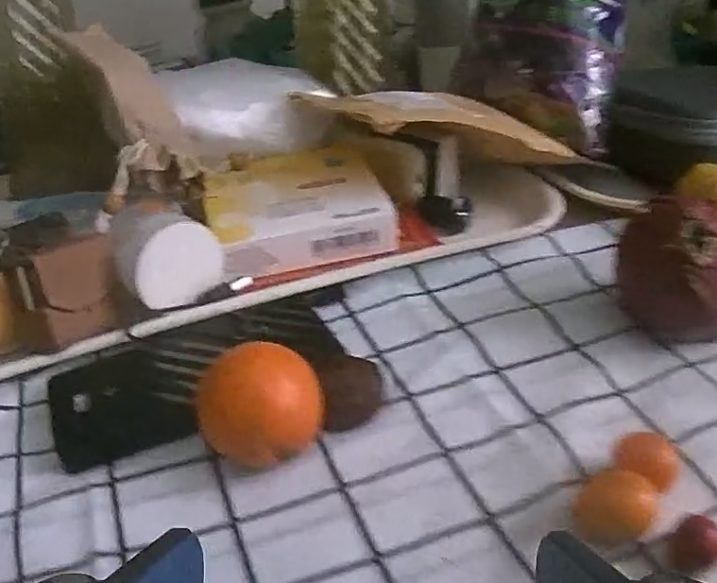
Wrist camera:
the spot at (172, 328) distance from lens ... 14.3 in.
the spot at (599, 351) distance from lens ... 13.5 in.
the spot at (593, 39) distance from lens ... 18.7 in.
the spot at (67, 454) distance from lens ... 11.4 in.
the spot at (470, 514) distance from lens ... 10.2 in.
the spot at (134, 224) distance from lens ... 14.7 in.
